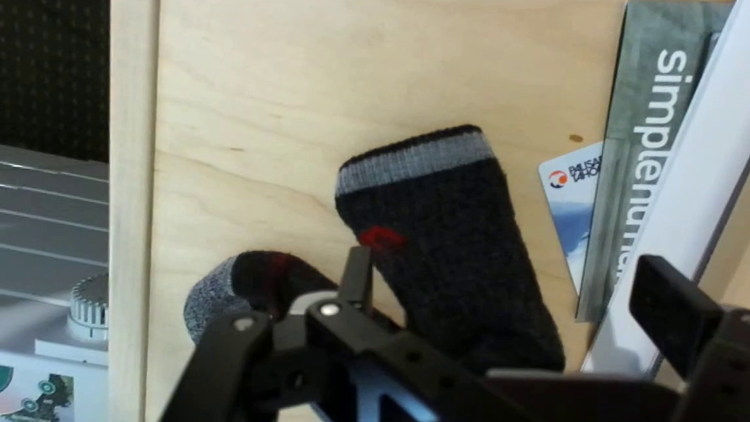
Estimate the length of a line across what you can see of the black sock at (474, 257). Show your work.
Actual size ≈ 6.1 cm
Opposite edges: (389, 286), (523, 241)
Size in the image = √((523 − 389)² + (286 − 241)²) = 141 px
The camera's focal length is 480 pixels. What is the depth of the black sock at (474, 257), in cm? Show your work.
Distance from the camera = focal length × actual size ÷ size in the image = 480 × 6.1 ÷ 141 = 20.8 cm
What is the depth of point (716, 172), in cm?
22.6
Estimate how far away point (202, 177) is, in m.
0.227
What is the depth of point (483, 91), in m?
0.217
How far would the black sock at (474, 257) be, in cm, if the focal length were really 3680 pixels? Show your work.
Distance from the camera = focal length × actual size ÷ size in the image = 3680 × 6.1 ÷ 141 = 159.2 cm
